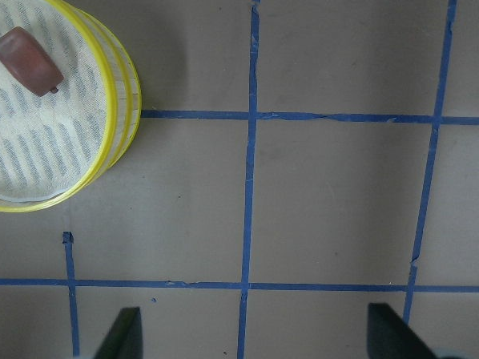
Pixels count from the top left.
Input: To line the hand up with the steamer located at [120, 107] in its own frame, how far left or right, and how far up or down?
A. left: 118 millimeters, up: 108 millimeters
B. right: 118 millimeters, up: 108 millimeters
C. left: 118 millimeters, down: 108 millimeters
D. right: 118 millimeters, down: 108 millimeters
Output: A
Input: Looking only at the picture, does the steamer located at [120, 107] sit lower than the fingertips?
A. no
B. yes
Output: A
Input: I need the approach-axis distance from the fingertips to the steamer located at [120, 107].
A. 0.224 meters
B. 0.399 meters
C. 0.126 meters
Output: A
